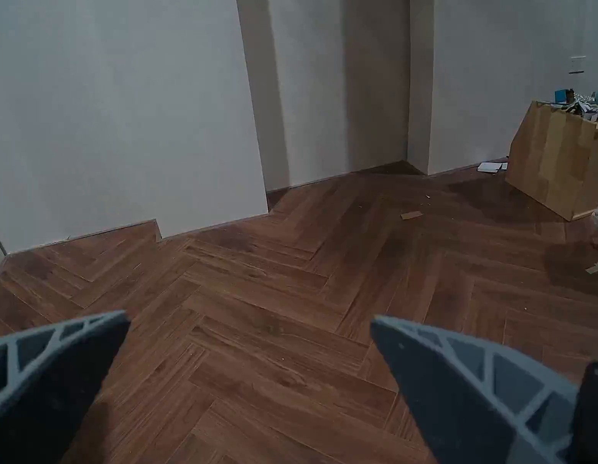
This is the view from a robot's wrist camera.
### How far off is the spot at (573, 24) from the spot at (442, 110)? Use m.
0.91 m

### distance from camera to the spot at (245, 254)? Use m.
1.42 m

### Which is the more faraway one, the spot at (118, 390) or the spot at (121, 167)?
the spot at (121, 167)

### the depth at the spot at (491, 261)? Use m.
1.28 m

